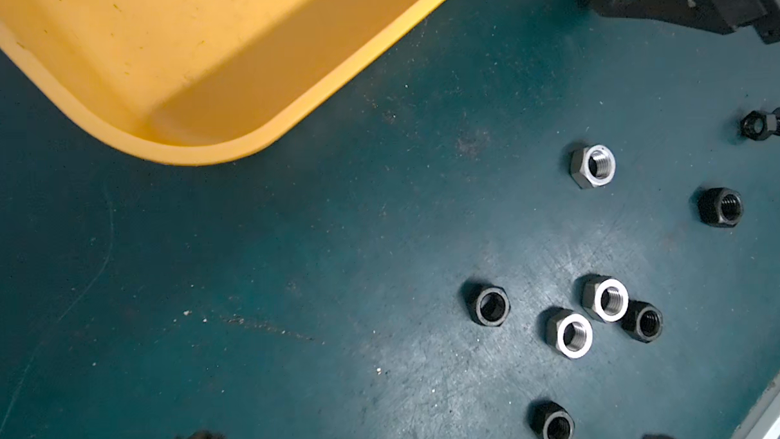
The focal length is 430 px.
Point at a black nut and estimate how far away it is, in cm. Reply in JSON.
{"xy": [719, 204], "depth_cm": 28.4}
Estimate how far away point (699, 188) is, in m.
0.297
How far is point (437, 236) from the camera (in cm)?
24.3
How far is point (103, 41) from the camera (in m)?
0.199
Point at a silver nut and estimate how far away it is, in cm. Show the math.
Pixel: (569, 330)
Opposite edges: (551, 317), (589, 349)
Size in pixels = sqrt((589 - 551)**2 + (349 - 317)**2) = 50 px
Physical size ~ 3.0 cm
Depth = focal length * physical size / size in pixels = 430 * 3.0 / 50 = 25.8 cm
